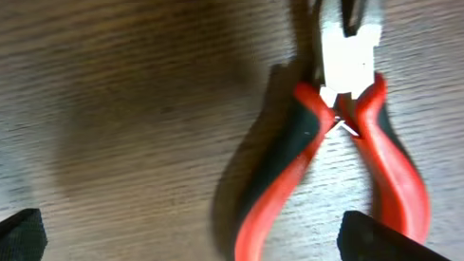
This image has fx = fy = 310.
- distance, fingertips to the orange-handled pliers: 63 millimetres
